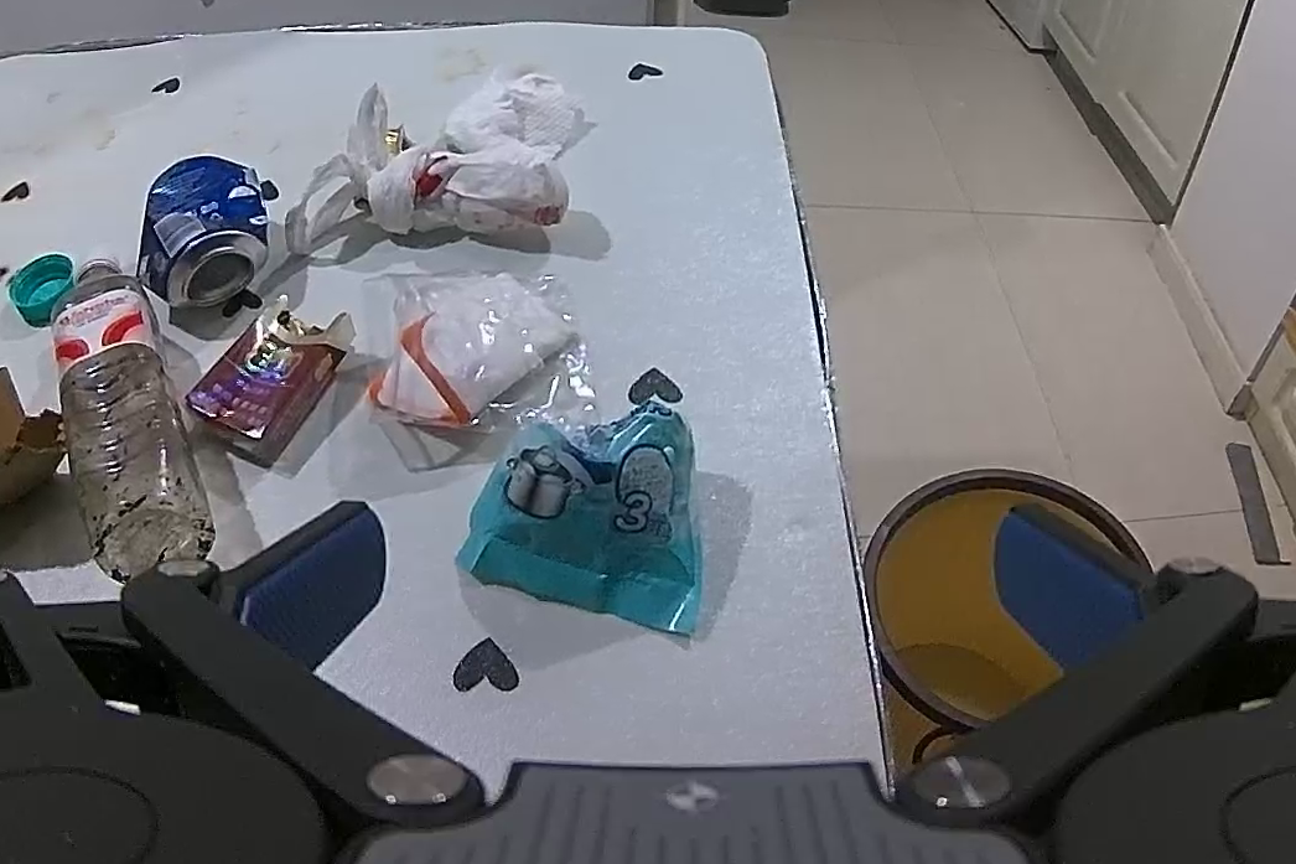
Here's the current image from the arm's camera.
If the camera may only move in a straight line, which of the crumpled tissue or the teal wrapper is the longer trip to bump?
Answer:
The crumpled tissue.
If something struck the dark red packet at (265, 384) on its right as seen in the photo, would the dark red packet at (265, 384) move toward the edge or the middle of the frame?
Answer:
The edge.
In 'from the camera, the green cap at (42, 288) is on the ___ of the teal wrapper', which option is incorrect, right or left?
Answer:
Right.
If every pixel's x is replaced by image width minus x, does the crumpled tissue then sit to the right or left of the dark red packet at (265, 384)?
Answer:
Left.
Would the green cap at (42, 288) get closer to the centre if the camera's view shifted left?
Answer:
Yes.
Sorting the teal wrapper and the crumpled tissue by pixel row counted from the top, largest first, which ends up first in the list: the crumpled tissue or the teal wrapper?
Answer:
The teal wrapper.
